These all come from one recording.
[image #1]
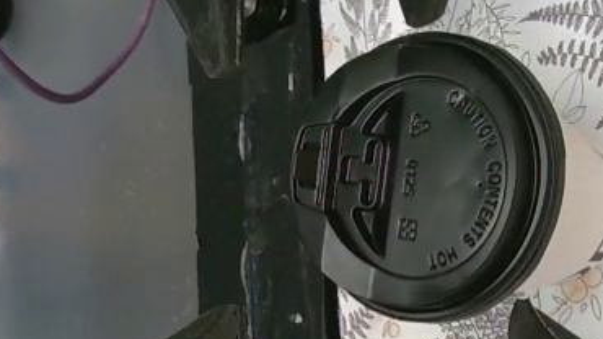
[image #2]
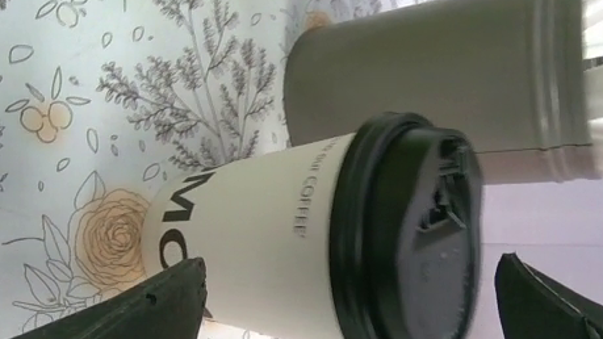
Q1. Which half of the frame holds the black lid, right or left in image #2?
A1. Right.

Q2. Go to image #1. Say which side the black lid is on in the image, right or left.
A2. Right.

